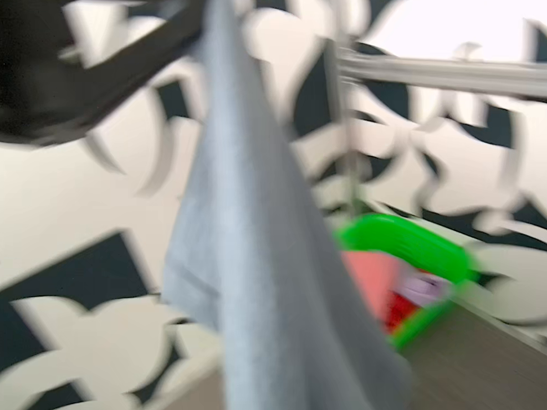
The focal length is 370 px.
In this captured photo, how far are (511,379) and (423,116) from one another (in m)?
0.424

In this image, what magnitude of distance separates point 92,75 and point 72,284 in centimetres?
53.4

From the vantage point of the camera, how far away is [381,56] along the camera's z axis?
2.176 feet

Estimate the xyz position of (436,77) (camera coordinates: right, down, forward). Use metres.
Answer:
(0.256, -0.186, 0.573)

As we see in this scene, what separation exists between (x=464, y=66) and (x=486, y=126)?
0.091 meters

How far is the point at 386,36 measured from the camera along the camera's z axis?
638mm

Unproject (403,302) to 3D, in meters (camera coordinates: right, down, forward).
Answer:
(0.210, 0.148, 0.578)

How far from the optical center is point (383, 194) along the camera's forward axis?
0.800 metres

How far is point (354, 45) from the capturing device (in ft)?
2.316

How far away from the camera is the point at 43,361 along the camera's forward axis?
0.598m

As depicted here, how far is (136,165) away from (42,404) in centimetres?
39.5

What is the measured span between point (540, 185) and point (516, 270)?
5.99 inches

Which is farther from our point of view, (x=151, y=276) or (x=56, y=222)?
(x=151, y=276)

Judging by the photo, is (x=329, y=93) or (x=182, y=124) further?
(x=329, y=93)

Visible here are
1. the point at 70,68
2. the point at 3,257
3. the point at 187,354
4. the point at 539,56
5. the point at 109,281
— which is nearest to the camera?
the point at 70,68

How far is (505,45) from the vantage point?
481mm

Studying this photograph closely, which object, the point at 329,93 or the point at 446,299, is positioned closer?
the point at 446,299

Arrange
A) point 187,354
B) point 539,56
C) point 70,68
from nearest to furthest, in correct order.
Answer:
1. point 70,68
2. point 539,56
3. point 187,354

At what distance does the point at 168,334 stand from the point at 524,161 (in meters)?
0.657

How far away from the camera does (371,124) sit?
74.9cm

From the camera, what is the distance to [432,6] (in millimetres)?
546

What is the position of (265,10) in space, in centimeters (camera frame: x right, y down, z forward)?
(-1.1, -30.0, 63.2)

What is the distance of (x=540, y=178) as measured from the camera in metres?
0.507
